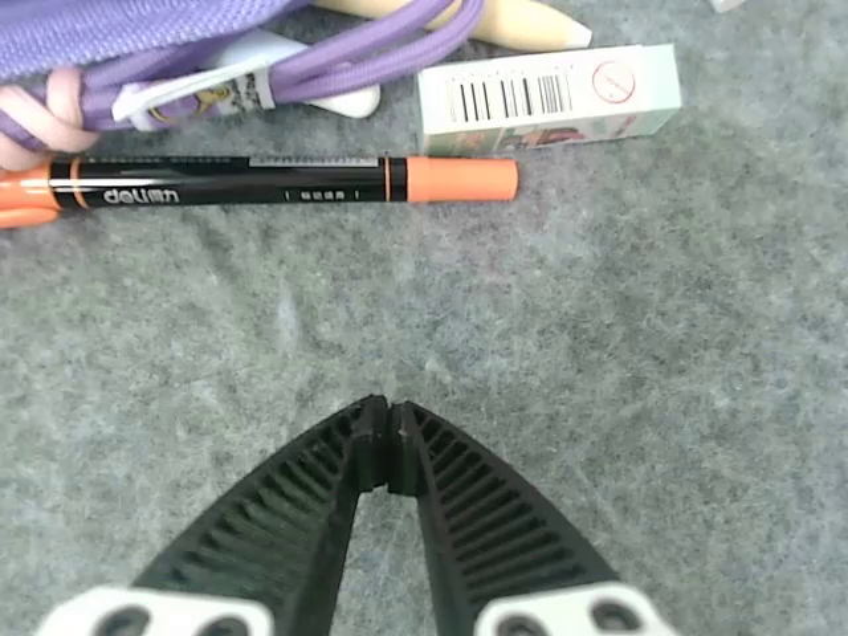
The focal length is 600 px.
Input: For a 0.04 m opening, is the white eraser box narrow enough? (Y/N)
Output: Y
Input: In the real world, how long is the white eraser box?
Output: Approximately 0.062 m
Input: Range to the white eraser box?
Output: Approximately 0.136 m
